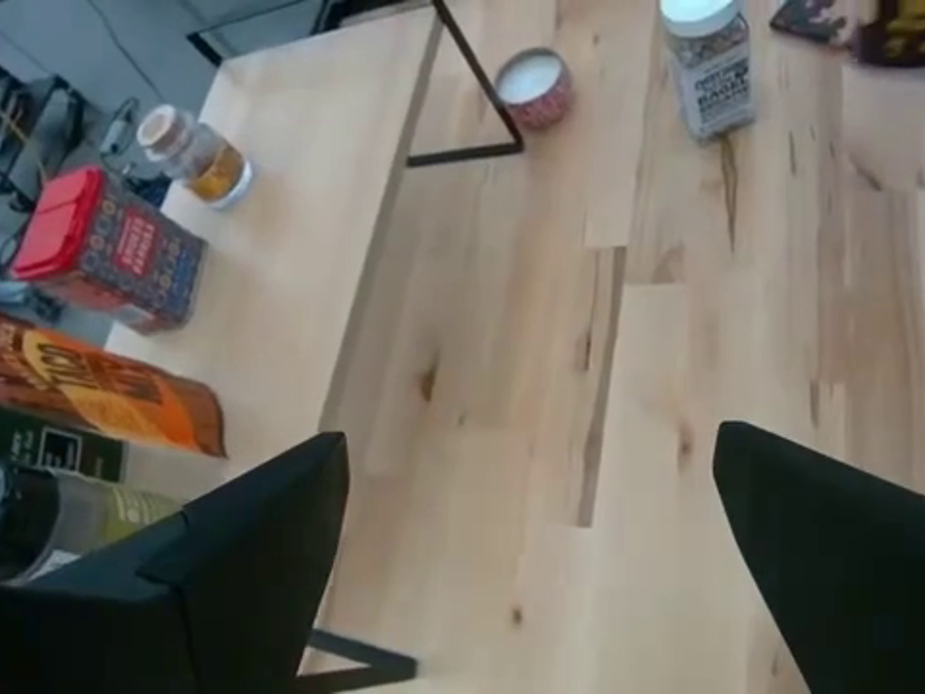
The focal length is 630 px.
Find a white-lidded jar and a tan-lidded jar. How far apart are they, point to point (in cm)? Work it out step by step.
White-lidded jar: pixel (700, 45), depth ≈ 37.1 cm
Tan-lidded jar: pixel (199, 160), depth ≈ 38.0 cm
Gap across the image ≈ 31.1 cm
Depth gap = 38.0 − 37.1 = 0.9 cm
Straight-line distance = √(gap across the image² + depth gap²) = √(31.1² + 0.9²) = 31.1 cm
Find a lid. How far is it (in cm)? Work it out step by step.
Position in the image: (45, 259)
Opposite edges: (37, 278), (83, 168)
Size in the image = √((83 − 37)² + (278 − 168)²) = 119 px
Physical size ≈ 6.6 cm
Distance from the camera = focal length × physical size / size in the image = 630 × 6.6 / 119 = 34.9 cm
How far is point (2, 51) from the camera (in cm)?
259.3
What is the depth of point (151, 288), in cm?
36.0
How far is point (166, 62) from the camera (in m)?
2.399
